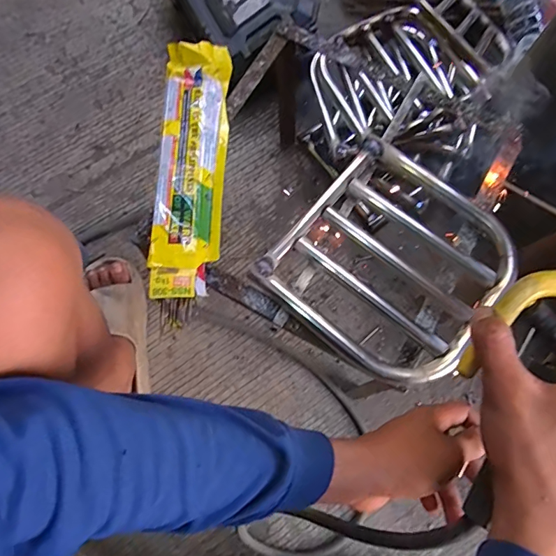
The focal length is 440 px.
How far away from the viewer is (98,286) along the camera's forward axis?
75.5cm

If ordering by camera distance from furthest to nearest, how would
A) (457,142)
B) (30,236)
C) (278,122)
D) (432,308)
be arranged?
(278,122) → (457,142) → (432,308) → (30,236)

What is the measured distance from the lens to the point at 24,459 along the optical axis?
22.7 centimetres

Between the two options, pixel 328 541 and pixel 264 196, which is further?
pixel 264 196

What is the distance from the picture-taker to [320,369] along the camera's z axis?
2.510 ft

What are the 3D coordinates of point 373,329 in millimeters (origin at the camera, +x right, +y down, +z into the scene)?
(173, 93, 790)

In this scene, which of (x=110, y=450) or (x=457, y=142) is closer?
(x=110, y=450)

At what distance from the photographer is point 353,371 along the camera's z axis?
2.480 feet

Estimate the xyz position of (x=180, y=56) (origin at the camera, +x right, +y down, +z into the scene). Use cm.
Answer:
(-12.8, -29.0, 57.1)

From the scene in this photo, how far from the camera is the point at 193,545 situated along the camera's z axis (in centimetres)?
69.7

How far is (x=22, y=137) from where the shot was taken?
0.891 meters

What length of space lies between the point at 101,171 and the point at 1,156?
0.701ft

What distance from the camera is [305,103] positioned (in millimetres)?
910

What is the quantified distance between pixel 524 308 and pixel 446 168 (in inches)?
21.69

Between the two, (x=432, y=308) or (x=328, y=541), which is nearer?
(x=432, y=308)

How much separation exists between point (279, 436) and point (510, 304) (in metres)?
0.185

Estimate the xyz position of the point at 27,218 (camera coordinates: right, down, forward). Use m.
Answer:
(-0.168, -0.040, 0.292)

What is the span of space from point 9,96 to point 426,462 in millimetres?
1042

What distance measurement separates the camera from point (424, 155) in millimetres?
798

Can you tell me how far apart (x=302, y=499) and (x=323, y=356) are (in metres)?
0.467

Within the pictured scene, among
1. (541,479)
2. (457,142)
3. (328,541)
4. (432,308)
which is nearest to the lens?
(541,479)

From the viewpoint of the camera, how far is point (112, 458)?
0.247 meters
